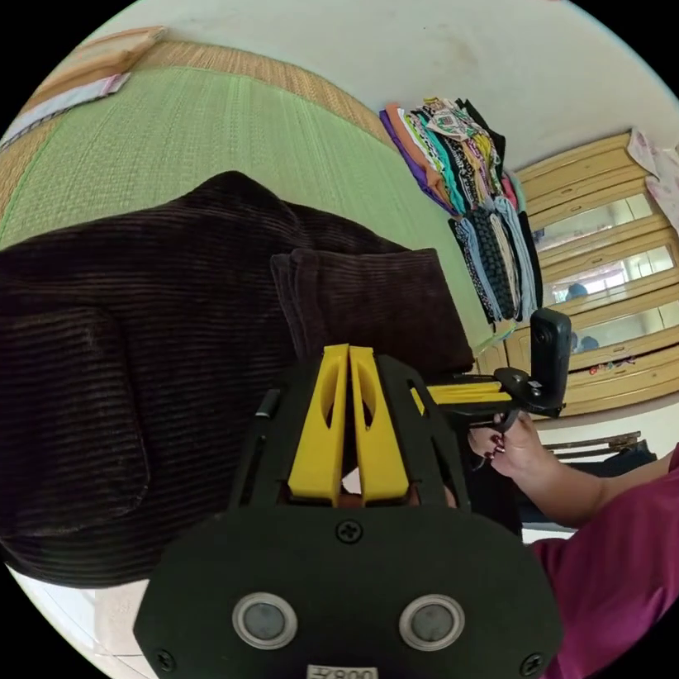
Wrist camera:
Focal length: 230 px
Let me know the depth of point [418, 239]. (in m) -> 0.622 meters
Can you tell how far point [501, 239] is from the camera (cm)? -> 75.8 centimeters
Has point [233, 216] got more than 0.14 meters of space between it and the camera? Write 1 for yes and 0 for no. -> 1
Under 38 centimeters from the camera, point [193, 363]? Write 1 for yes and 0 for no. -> 1
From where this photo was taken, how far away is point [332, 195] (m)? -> 0.411 meters
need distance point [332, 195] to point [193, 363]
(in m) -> 0.397 meters
